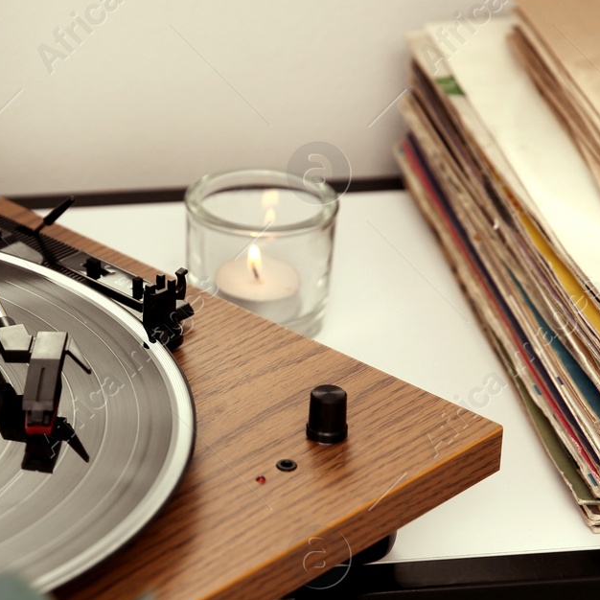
[request] Before I do anything, I need to know how wide the glass candle holder is.
Options: 111 mm | 67 mm
[reply] 67 mm
[request] Estimate depth: the glass candle holder.
Options: 764 mm | 458 mm
[reply] 764 mm
